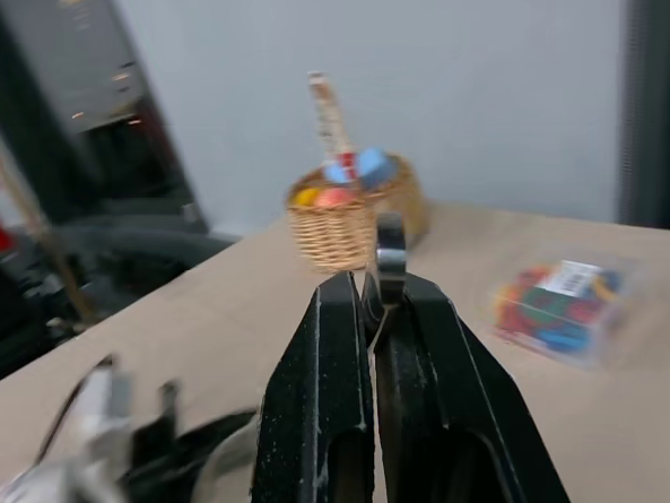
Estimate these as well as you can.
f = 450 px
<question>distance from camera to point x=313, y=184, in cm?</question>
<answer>It's 69.4 centimeters away.</answer>
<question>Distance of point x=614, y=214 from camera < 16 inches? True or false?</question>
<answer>false</answer>
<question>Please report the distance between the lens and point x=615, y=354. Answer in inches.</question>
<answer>About 15.2 inches.</answer>
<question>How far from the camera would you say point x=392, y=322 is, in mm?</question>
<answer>Maybe 76 millimeters.</answer>
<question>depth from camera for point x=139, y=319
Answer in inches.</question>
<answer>About 26.3 inches from the camera.</answer>
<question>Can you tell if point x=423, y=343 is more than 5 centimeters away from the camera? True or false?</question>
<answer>true</answer>
